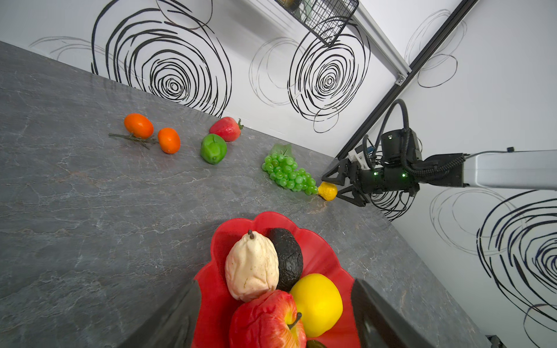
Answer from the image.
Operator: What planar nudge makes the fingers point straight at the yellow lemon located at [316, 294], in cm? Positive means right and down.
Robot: [5.0, 13.9]
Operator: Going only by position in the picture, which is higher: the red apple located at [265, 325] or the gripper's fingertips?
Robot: the gripper's fingertips
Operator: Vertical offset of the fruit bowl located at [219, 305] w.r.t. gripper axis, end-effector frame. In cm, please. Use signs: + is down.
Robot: 12.6
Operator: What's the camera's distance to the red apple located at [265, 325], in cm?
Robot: 17.7
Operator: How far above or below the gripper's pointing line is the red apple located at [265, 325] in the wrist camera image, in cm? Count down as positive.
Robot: 10.5
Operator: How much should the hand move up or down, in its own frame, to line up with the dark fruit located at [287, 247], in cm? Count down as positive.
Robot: 11.8
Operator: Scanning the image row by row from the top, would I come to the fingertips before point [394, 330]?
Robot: yes
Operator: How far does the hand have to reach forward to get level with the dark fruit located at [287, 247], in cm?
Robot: 14.2
